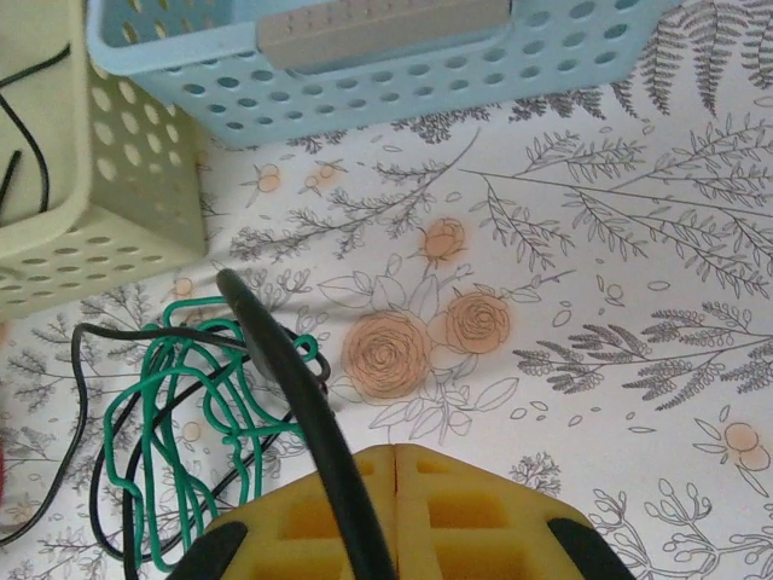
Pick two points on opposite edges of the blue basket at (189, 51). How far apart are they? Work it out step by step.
Physical span ≈ 20.0 cm
Edges: (111, 73), (628, 73)
Span in the image = 628 - 111 = 517 px
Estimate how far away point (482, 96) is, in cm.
20.7
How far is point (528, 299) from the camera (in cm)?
19.6
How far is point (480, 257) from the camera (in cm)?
20.3
